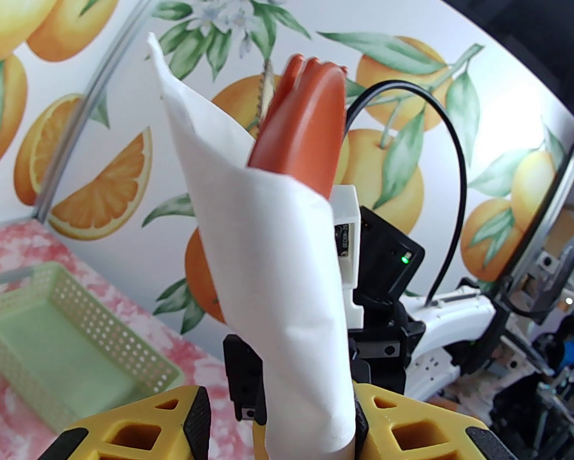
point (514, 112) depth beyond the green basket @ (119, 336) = 14.3 cm.
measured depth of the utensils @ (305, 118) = 6.3 cm.
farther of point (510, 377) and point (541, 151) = Point (510, 377).
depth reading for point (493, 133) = 67.5 cm.
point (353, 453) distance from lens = 7.1 cm.
